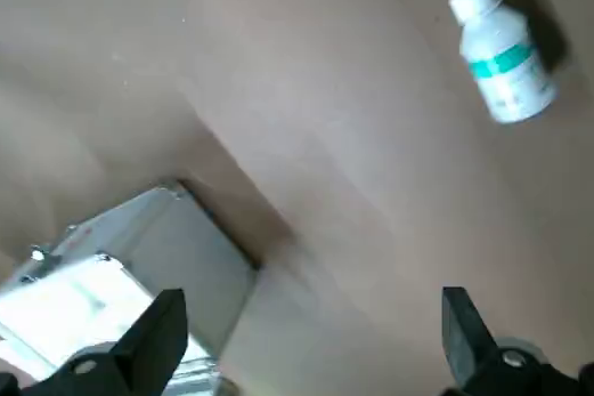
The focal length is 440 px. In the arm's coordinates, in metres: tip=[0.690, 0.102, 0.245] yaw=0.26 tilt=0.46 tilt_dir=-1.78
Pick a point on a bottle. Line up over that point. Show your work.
Bottle: pixel (498, 53)
Where the gripper would land: (396, 58)
Error right in the image ≈ 0.073 m
Error up in the image ≈ 0.024 m
Image right, in the arm's axes = (cos(yaw), sin(yaw)) = (cos(0.26), sin(0.26)) = (0.966, 0.257)
Image up, in the arm's axes = (-sin(yaw), cos(yaw)) = (-0.257, 0.966)
Move = error right × image right + error up × image up = 0.073 × (0.966, 0.257) + 0.024 × (-0.257, 0.966) = (0.064, 0.042) m
New position = tip + move = (0.690, 0.102) + (0.064, 0.042) = (0.754, 0.144) m
Distance to move = √(0.064² + 0.042²) = 0.077 m
Lined up before moving (within 0.02 m)? 0.077 ≥ 0.02, so no
